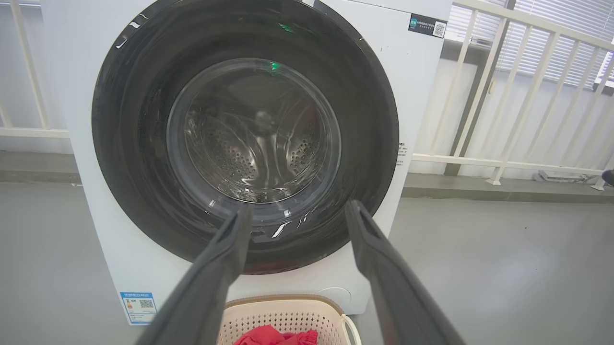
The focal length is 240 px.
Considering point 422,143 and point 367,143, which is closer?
point 367,143

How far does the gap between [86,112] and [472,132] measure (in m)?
1.695

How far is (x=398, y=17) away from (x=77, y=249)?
100.9 centimetres

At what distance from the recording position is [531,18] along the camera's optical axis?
1105 millimetres

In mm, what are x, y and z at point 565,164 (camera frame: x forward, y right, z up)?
(1479, 1751, 131)

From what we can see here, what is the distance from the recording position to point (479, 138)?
1.387 metres

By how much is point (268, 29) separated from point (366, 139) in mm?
238

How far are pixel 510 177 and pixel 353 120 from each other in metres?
1.740

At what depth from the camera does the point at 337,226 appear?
0.486 meters

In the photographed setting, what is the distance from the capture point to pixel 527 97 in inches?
50.00

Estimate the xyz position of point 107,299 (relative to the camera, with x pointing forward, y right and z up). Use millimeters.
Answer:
(560, -509, -295)

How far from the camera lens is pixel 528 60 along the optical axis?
1.197 meters

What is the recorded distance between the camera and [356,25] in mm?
346

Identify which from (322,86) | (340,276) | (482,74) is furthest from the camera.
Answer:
(482,74)

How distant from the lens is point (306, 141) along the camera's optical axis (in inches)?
18.30

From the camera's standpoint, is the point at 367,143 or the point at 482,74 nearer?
the point at 367,143

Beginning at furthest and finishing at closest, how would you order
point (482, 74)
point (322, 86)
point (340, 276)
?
1. point (482, 74)
2. point (340, 276)
3. point (322, 86)

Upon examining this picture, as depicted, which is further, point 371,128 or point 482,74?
point 482,74

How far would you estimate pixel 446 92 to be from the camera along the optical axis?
1.271 m

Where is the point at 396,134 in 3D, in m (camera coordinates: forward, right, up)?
(0.399, 0.153, 0.084)

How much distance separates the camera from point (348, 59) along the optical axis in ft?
1.165

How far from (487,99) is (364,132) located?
133.3cm

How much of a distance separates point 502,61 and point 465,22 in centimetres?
31.2
